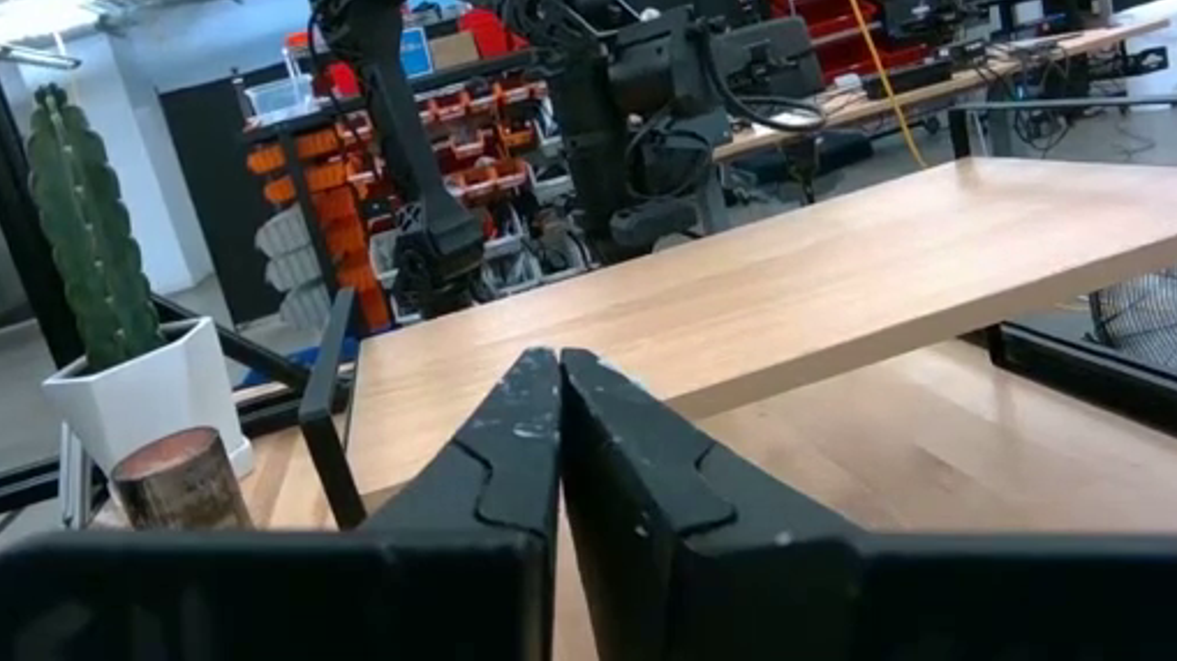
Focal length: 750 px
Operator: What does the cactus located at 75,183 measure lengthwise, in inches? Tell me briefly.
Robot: The longest side of the cactus located at 75,183 is approximately 9.3 inches.
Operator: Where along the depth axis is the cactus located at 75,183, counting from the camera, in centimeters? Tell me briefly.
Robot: The cactus located at 75,183 lies at roughly 61.2 centimeters from the camera.
